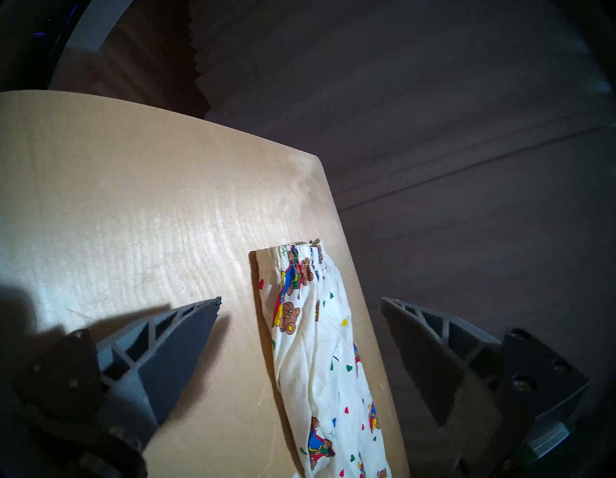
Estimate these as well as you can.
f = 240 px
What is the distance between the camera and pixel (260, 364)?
About 201 mm
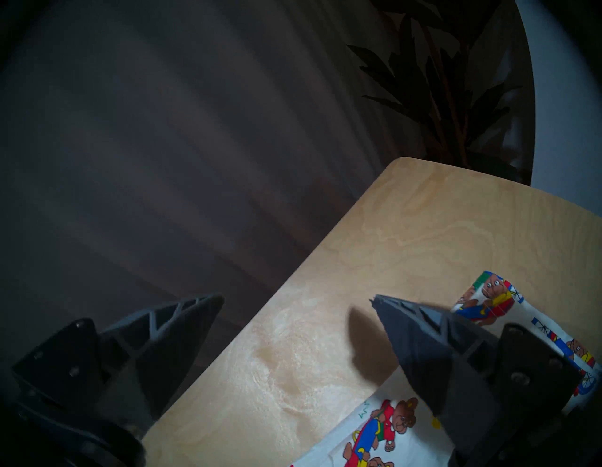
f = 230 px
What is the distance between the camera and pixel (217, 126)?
About 638 mm
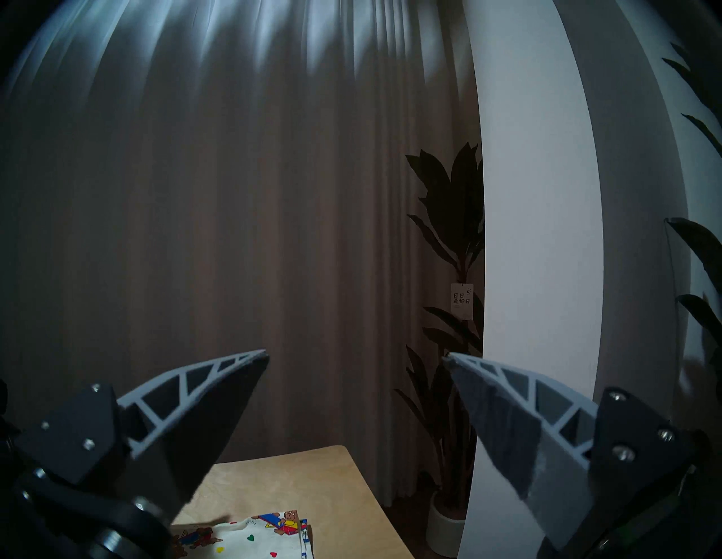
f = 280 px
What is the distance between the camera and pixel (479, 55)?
About 464 mm
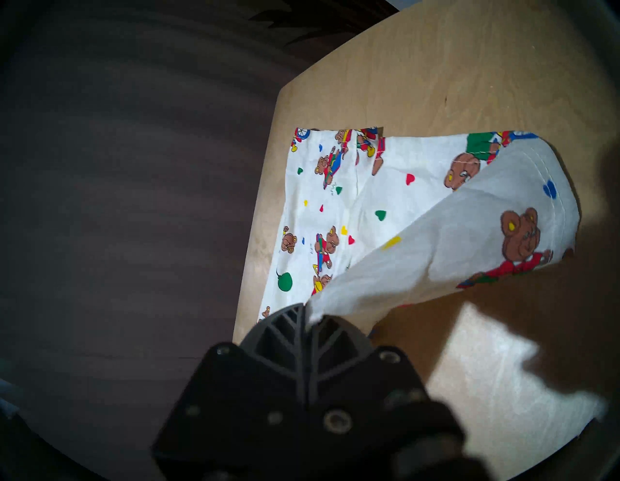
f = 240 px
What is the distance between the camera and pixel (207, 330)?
About 1096 mm
